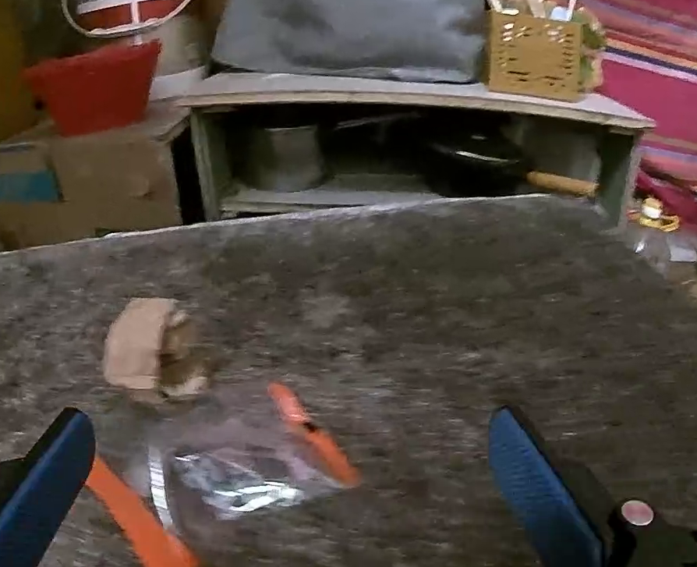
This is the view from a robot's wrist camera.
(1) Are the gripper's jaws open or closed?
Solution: They are open.
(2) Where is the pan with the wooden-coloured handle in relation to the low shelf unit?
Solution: The pan is inside the shelf unit, beneath its top board.
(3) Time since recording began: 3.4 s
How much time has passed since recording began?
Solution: 3.4 seconds have passed since recording began.
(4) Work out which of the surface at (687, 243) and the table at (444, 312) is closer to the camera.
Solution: the table at (444, 312)
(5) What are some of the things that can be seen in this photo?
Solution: There is a crumpled brown wad, a clear plastic bag, orange strip-like objects, a low shelf with cookware, a red container and a cardboard box.
